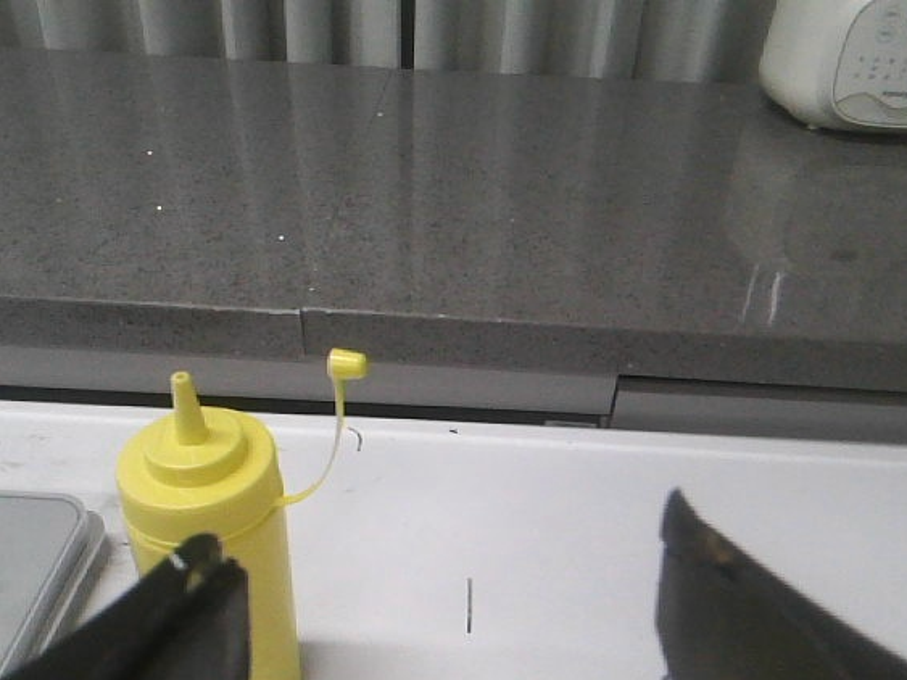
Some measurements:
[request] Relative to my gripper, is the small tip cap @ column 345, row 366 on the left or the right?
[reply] Left
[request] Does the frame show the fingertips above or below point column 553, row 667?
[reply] Above
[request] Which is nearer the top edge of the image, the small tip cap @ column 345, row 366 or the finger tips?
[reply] The small tip cap @ column 345, row 366
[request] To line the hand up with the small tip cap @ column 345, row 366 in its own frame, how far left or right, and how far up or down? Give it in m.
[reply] Left: 0.033 m and down: 0.022 m
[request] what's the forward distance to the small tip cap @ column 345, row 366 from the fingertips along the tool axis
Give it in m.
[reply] 0.152 m
